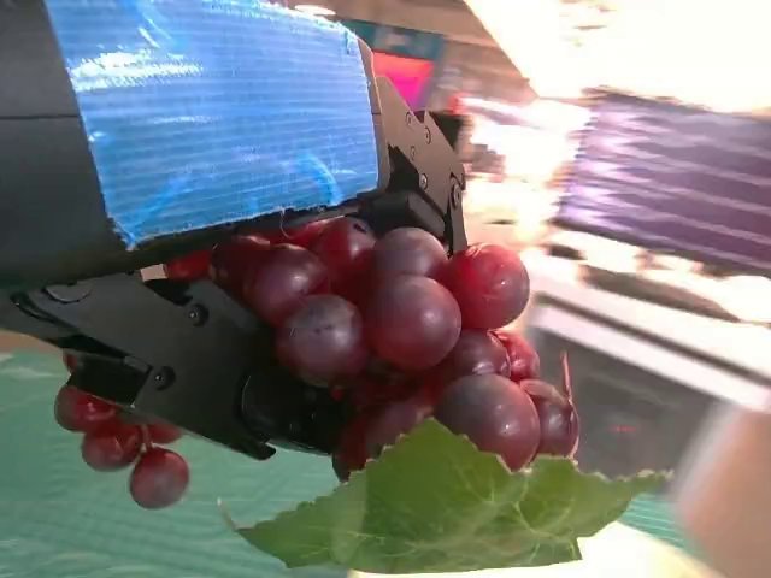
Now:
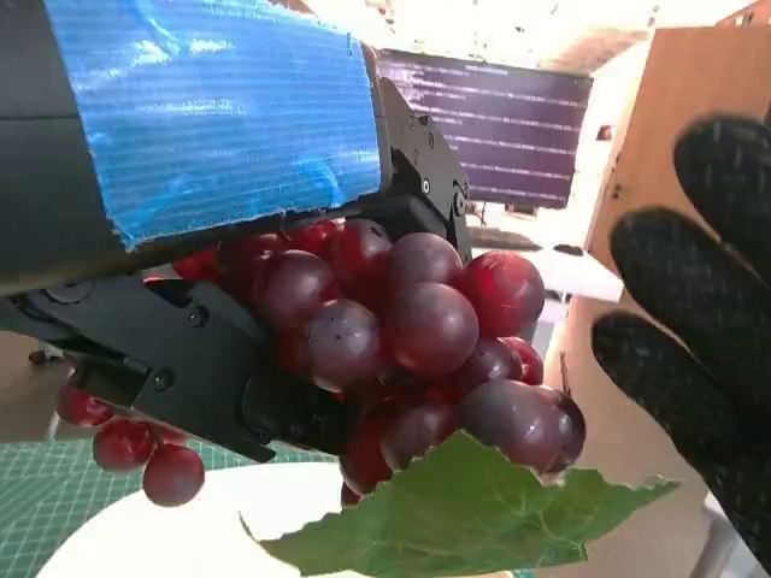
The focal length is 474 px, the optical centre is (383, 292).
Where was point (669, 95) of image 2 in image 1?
out of view
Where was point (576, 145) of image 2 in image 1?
out of view
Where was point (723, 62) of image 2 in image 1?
out of view
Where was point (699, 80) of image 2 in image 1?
out of view
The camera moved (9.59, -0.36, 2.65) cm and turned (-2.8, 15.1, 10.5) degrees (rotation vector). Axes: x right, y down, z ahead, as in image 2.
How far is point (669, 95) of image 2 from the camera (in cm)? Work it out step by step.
Same point in image 1: out of view, so can't triangulate
Depth by eye: about 354.6 cm
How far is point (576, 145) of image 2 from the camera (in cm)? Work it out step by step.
Same point in image 1: out of view, so can't triangulate
Depth by eye: about 129.5 cm
